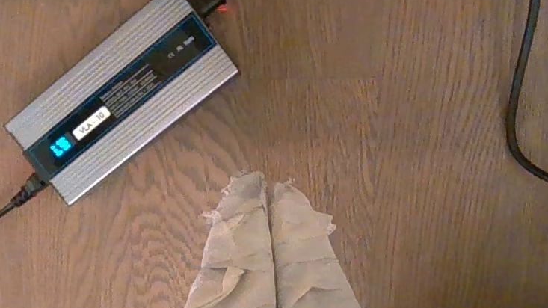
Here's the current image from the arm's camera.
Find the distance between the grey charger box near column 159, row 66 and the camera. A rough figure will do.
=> In this image, the depth of the grey charger box near column 159, row 66 is roughly 45 centimetres.
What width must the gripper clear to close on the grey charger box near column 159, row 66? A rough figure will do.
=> For the grey charger box near column 159, row 66, the width is 10 centimetres.
